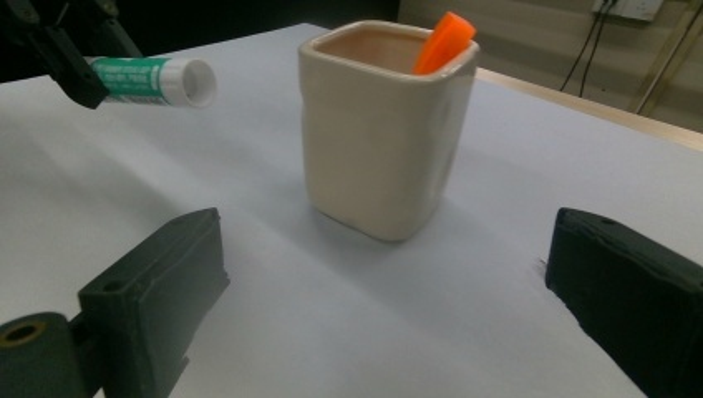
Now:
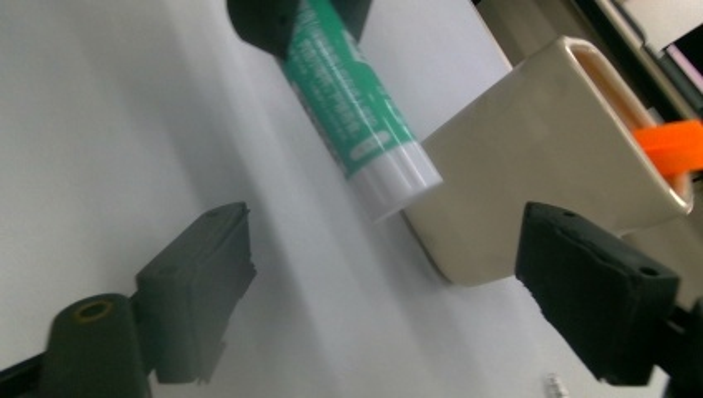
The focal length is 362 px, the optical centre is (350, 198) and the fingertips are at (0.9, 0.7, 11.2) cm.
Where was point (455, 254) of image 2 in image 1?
[374, 219]
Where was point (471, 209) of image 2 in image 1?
[352, 181]
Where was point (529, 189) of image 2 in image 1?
[363, 143]
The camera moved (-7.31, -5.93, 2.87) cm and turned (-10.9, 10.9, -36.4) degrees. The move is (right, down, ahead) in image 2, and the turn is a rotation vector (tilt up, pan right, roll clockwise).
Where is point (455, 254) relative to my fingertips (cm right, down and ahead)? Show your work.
Match in image 1: (374, 219)
Lens distortion: small
With the camera's turn undone = (374, 219) rotated by (10.9, -10.9, 36.4) degrees = (313, 143)
Parallax in x = 313 - 455 = -142 px
Pixels from centre = 313 - 350 = -37 px
Depth = (focal length * move right - pixels from centre * move ahead) / parallax = (362 * (-7.31) - (-37) * 2.87) / (-142) = (-2646.22 - (-106.19)) / (-142) = -2540.03 / (-142) = 17.9 cm
Right of the camera = (x - centre x) * depth / focal length = (455 - 350) * 17.9 / 362 = 5.2 cm
Down from the camera = (y - centre y) * depth / focal length = (254 - 198) * 17.9 / 362 = 2.8 cm
From the fingertips = (right, down, depth) - fingertips = (5.2, 2.8, 17.9) - (0.9, 0.7, 11.2) = (4.3, 2.1, 6.7) cm
Between the fingers? no
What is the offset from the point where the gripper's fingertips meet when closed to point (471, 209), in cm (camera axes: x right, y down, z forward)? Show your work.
Match in image 1: (352, 181)
Lens distortion: small
With the camera's turn undone = (352, 181) rotated by (10.9, -10.9, 36.4) degrees = (318, 97)
Parallax in x = 318 - 471 = -153 px
Pixels from centre = 318 - 350 = -32 px
Depth = (focal length * move right - pixels from centre * move ahead) / parallax = (362 * (-7.31) - (-32) * 2.87) / (-153) = (-2646.22 - (-91.84)) / (-153) = -2554.38 / (-153) = 16.7 cm
Right of the camera = (x - centre x) * depth / focal length = (471 - 350) * 16.7 / 362 = 5.6 cm
Down from the camera = (y - centre y) * depth / focal length = (209 - 198) * 16.7 / 362 = 0.5 cm
From the fingertips = (right, down, depth) - fingertips = (5.6, 0.5, 16.7) - (0.9, 0.7, 11.2) = (4.7, -0.2, 5.5) cm
Between the fingers? no
